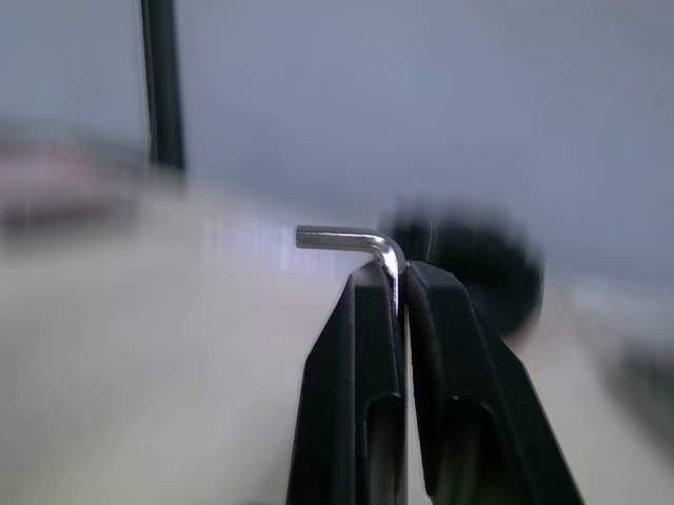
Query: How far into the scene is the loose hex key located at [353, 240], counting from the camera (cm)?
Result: 9.9 centimeters.
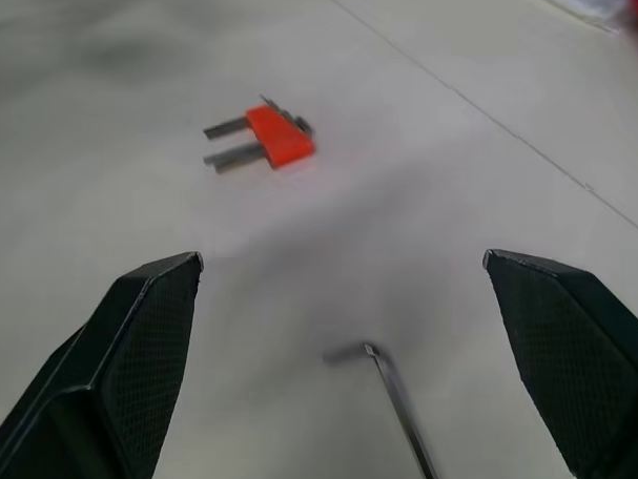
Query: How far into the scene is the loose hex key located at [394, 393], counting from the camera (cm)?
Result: 17.5 centimeters.
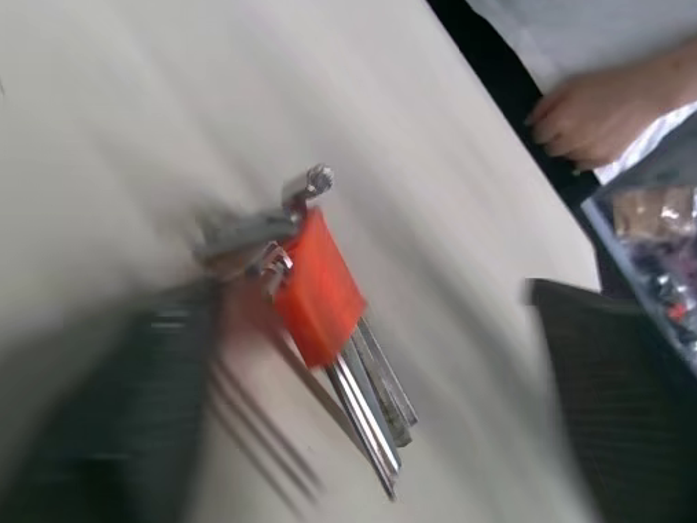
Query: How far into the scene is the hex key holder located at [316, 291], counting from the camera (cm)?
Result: 10.6 centimeters.
